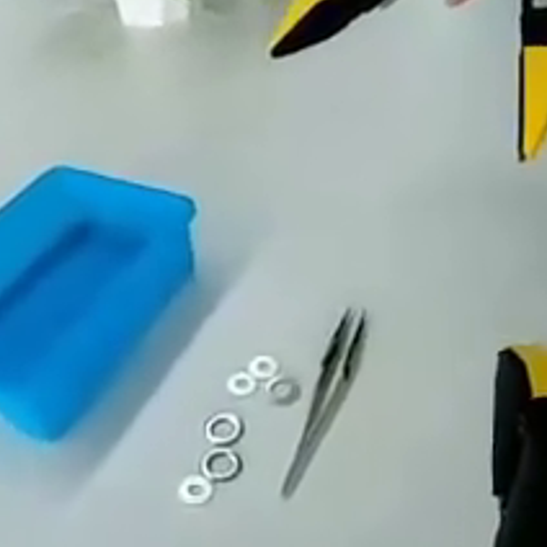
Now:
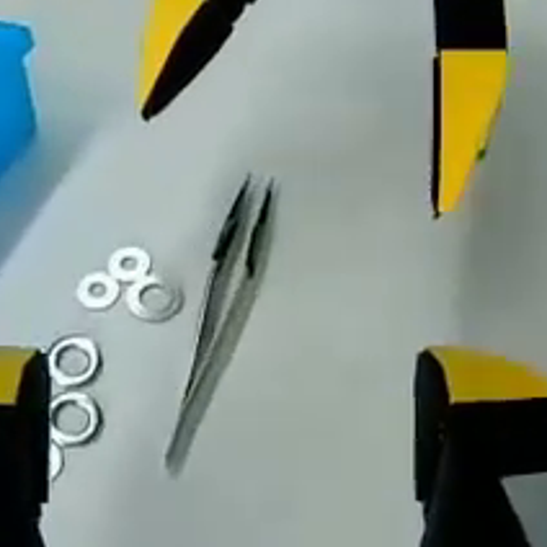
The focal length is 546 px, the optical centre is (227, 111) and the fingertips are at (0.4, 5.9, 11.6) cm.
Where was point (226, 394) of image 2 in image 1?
[325, 454]
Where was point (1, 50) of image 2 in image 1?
[170, 215]
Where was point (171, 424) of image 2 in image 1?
[285, 469]
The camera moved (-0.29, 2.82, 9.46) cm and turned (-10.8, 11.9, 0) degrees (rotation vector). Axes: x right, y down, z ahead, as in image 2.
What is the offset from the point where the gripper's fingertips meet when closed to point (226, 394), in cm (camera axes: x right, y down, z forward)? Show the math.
Match in image 1: (325, 454)
Lens distortion: too large to triangulate
Depth by eye ≈ 15.4 cm
Right of the camera ≈ -0.1 cm
Down from the camera ≈ 8.8 cm
Offset = (right, down, depth) - fingertips = (-0.1, 8.8, 15.4) - (0.4, 5.9, 11.6) = (-0.5, 2.9, 3.8) cm
Would the fingertips close on that exact spot? no
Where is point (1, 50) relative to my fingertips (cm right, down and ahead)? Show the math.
Match in image 1: (170, 215)
Lens distortion: too large to triangulate
Depth by eye ≈ 22.9 cm
Right of the camera ≈ -10.2 cm
Down from the camera ≈ -2.8 cm
Offset = (right, down, depth) - fingertips = (-10.2, -2.8, 22.9) - (0.4, 5.9, 11.6) = (-10.6, -8.7, 11.3) cm
Would the fingertips close on that exact spot? no
